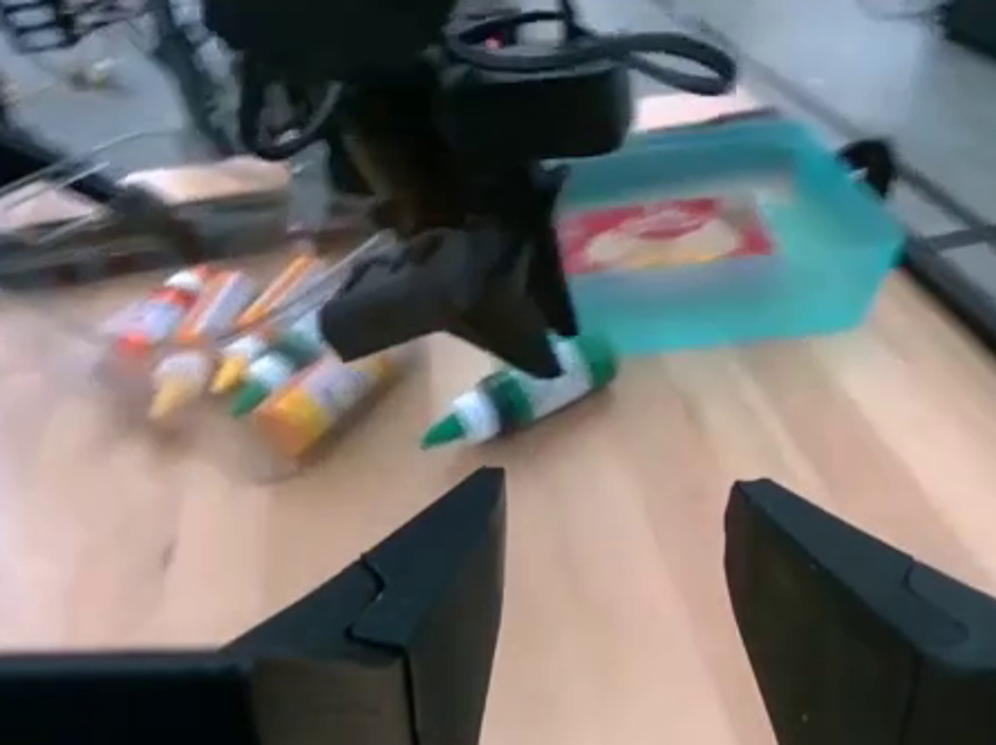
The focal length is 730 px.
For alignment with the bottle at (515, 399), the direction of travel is left.
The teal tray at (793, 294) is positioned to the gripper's right.
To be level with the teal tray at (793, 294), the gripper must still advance thirty-three centimetres.
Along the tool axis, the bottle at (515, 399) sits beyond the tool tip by twenty-seven centimetres.
